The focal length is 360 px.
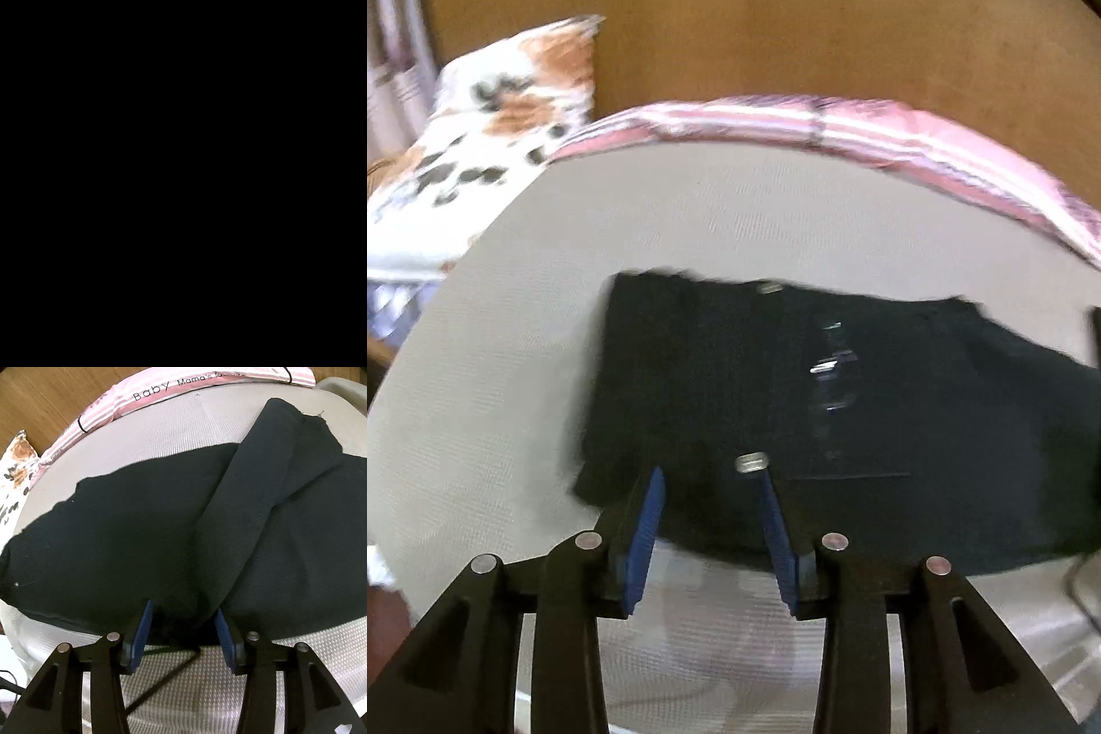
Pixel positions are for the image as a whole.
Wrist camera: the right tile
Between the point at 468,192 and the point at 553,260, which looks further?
the point at 468,192

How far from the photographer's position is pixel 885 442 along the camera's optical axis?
209 millimetres

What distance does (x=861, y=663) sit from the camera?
0.135ft

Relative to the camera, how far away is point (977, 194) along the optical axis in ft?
1.335

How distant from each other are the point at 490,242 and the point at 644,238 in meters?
0.206

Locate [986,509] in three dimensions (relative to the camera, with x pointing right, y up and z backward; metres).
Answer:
(0.177, -0.095, -0.184)

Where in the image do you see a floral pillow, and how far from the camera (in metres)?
(477, 165), 0.404 metres

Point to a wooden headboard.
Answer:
[823,50]

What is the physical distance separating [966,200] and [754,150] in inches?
13.46

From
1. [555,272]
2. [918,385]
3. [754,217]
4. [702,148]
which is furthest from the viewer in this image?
[702,148]

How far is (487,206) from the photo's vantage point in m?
0.379

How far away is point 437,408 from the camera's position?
0.705ft

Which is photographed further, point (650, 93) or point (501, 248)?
point (650, 93)

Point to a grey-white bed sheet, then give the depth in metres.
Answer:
(488, 395), 0.226 metres

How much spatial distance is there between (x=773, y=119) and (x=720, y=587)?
534mm

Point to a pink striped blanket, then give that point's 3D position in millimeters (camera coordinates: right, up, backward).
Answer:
(851, 135), at (172, 327, -405)

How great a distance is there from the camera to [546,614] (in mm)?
48

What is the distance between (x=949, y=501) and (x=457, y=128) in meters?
0.925

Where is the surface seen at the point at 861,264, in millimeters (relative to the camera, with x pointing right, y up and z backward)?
(123, 98, -314)

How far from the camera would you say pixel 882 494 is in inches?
7.47

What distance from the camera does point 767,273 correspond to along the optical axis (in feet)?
0.989
